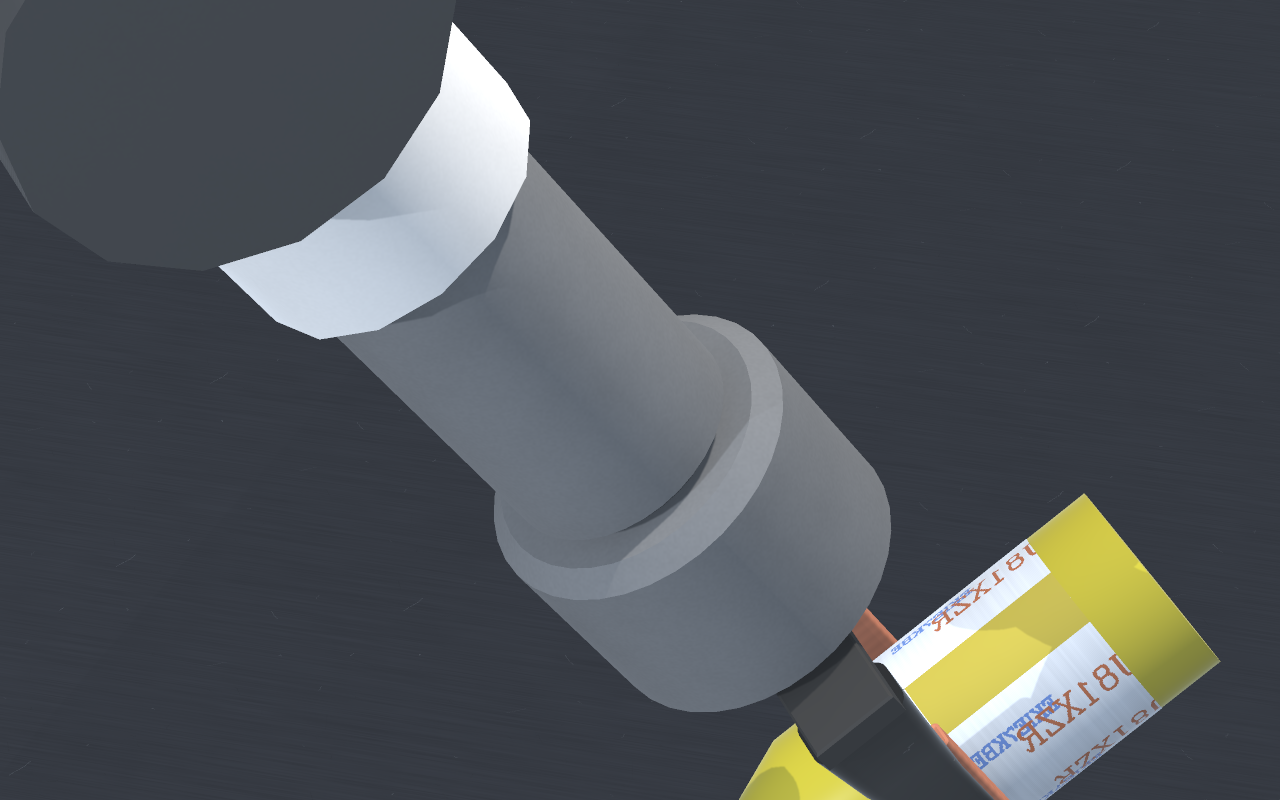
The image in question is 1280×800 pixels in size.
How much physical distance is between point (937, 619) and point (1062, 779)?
0.04m

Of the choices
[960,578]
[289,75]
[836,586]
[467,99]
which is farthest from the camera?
[960,578]

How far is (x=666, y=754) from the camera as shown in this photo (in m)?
1.84

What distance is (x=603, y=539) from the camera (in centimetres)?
62.6

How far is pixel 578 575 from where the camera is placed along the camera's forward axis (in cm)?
62.6

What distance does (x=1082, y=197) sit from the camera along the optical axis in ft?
7.30

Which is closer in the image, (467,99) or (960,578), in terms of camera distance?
(467,99)

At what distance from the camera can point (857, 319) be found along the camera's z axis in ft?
6.98

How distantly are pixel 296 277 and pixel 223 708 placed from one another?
1.33 meters

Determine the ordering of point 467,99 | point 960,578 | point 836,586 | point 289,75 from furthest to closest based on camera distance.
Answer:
point 960,578 > point 836,586 > point 467,99 > point 289,75

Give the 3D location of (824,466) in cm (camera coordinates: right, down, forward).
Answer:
(3.4, 1.2, 63.6)

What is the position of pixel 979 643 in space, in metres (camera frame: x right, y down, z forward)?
(0.068, 0.049, 0.698)

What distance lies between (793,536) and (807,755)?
0.296ft

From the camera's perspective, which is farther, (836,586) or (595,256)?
(836,586)

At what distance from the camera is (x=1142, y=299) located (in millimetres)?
2142

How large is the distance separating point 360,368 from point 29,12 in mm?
1603

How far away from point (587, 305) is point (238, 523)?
1.41 metres

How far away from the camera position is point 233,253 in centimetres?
53.4

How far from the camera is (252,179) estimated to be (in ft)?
1.73

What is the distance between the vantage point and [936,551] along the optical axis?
1963 mm

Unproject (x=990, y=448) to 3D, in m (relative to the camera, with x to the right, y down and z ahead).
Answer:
(0.204, 0.028, 2.033)

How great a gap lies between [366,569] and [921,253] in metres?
0.44
